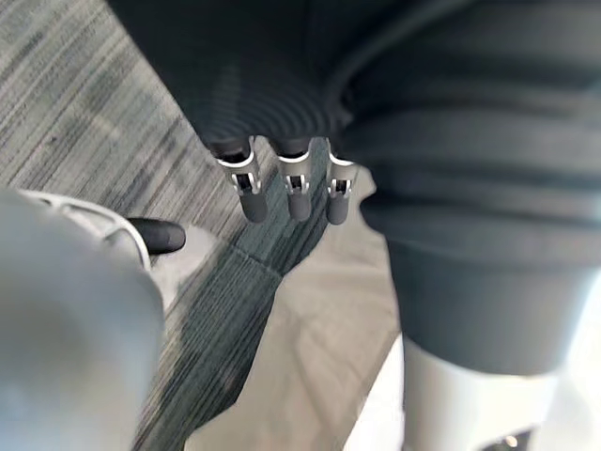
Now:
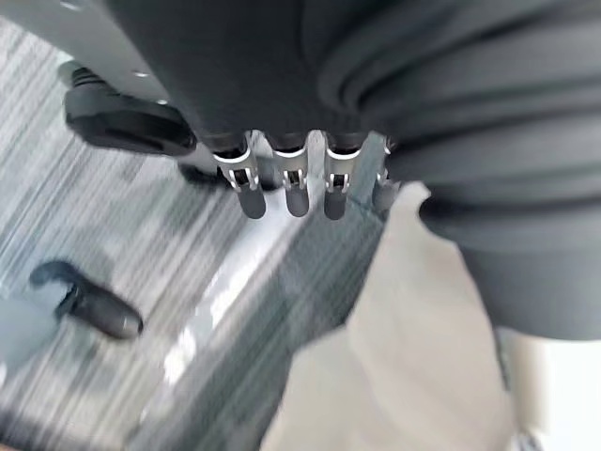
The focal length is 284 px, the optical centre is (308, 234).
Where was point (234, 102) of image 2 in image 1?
on the gripper
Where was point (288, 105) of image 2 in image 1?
on the gripper
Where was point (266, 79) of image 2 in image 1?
on the gripper
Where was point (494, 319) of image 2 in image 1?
on the gripper
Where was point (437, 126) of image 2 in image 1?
on the gripper
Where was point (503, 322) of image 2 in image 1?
on the gripper
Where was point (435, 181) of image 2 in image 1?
on the gripper
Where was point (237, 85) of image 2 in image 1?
on the gripper
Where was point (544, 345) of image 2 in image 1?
on the gripper
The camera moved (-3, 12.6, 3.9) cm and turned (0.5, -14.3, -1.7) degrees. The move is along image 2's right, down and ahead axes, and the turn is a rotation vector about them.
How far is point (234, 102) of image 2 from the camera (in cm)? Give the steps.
Same point in image 1: it moves with the camera, so can't triangulate
Depth by eye ≈ 8.0 cm
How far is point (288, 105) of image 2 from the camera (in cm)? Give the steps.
Same point in image 1: it moves with the camera, so can't triangulate
Depth by eye ≈ 7.8 cm
